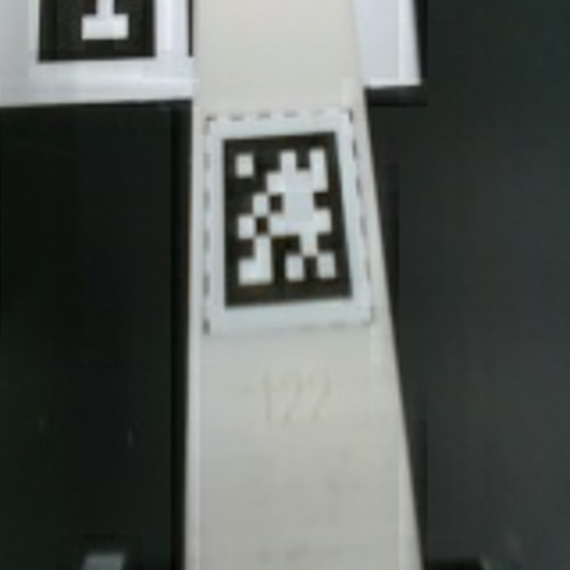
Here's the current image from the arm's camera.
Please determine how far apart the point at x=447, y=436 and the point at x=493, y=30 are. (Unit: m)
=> 0.105 meters.
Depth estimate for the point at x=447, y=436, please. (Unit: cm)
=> 21.2 centimeters.
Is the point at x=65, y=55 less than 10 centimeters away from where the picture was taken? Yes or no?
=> No.
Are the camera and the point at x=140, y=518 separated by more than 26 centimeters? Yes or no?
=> No.
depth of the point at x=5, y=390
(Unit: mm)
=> 199 millimeters.
